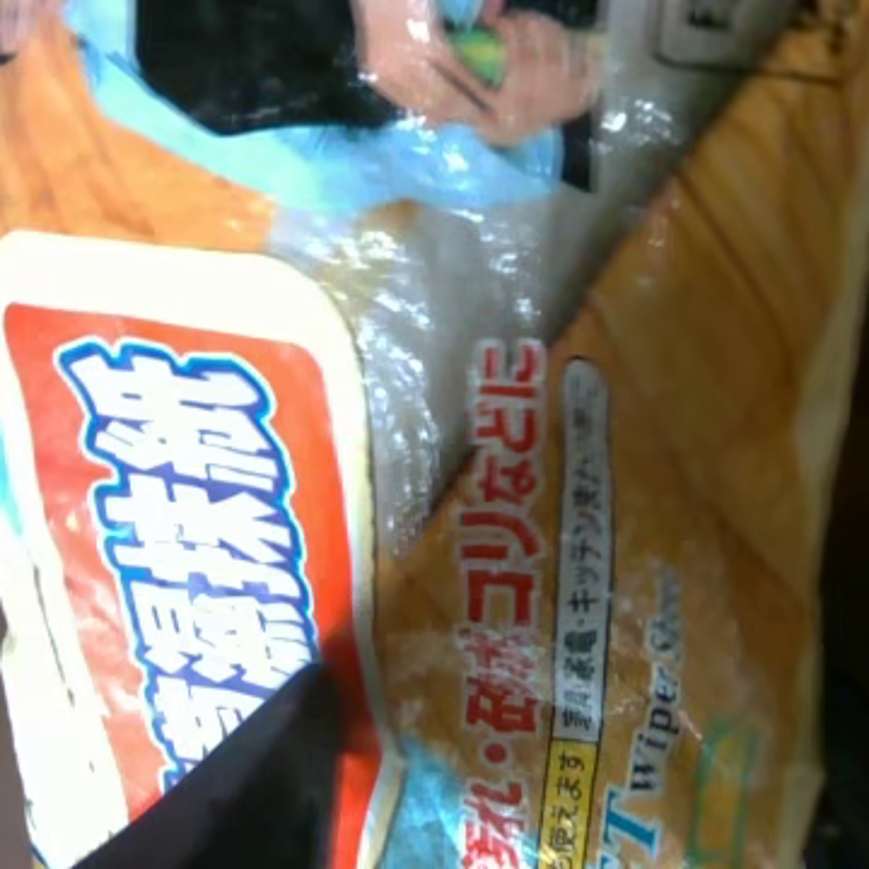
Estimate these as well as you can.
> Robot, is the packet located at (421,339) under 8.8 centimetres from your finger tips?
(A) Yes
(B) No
A
